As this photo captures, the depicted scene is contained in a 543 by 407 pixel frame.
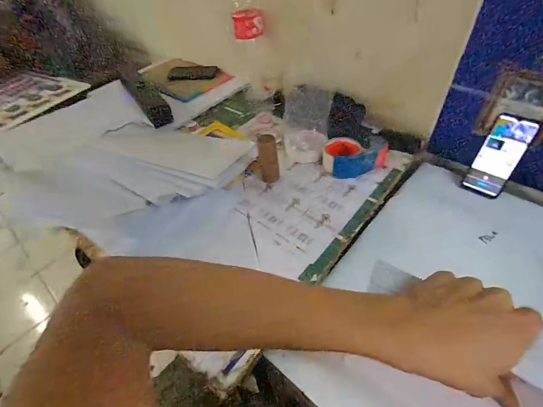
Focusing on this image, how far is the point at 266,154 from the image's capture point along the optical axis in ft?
2.126

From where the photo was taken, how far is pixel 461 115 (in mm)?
659

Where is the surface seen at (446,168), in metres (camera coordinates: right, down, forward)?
(0.414, -0.082, 0.707)

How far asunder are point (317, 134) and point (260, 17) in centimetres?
38.3

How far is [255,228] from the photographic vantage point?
1.942 ft

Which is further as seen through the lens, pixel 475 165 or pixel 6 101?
pixel 6 101

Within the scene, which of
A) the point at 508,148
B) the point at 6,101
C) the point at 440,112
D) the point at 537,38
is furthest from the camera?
the point at 6,101

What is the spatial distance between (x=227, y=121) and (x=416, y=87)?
50.4 centimetres

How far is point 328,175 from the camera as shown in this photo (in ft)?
2.221

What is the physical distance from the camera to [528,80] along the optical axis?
55.6 centimetres

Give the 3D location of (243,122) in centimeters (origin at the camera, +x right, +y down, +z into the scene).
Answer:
(-8.1, -23.7, 87.3)

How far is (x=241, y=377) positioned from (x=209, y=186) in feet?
1.111

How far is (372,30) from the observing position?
0.681 m

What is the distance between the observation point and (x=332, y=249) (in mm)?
549

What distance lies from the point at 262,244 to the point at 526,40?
59.7 centimetres

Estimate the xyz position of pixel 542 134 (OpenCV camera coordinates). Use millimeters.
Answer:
(537, -137, 591)

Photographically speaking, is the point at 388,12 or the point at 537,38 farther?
the point at 388,12

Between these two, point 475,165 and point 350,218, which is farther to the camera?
point 475,165

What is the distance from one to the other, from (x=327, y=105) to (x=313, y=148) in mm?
99

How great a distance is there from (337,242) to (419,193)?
11.04 inches

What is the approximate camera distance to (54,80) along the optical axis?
1235 mm

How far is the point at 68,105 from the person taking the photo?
1024mm

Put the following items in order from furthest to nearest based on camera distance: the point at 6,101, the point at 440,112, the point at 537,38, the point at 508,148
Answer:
the point at 6,101, the point at 440,112, the point at 508,148, the point at 537,38
